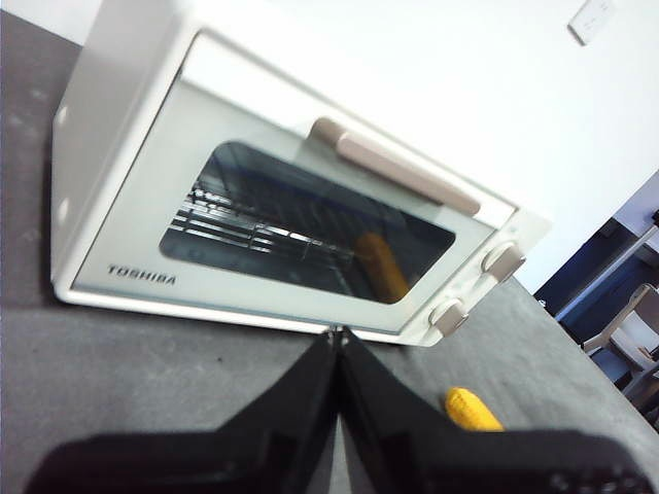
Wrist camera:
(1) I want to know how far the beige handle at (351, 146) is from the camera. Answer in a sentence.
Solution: The depth at the beige handle at (351, 146) is 24.3 cm.
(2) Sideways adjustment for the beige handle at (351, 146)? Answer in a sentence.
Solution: Seen from the wrist camera, the beige handle at (351, 146) is offset from the fingertips by 0.6 cm to the right.
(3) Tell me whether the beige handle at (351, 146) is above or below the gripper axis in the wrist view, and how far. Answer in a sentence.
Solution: In the eye-in-hand camera, the up/down gap between the gripper's aim and the beige handle at (351, 146) is 3.5 cm up.
